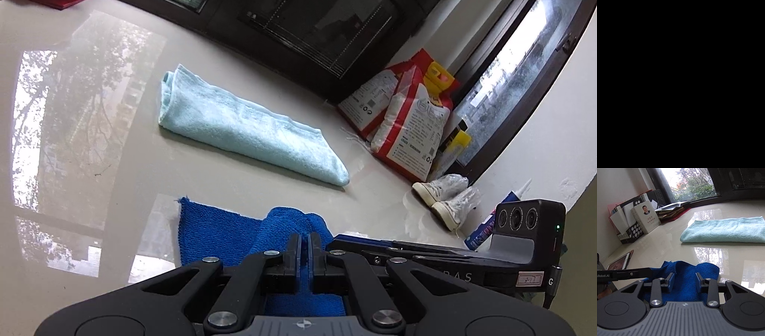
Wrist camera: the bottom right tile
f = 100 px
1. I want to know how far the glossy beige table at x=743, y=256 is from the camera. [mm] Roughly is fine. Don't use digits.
Two hundred two millimetres.
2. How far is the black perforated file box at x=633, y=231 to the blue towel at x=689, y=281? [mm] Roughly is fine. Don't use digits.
Six hundred sixty-seven millimetres.
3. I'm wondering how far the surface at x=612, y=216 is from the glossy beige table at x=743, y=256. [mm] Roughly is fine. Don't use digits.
Seven hundred forty-four millimetres.
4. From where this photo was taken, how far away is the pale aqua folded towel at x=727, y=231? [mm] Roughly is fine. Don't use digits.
Two hundred sixty-four millimetres.
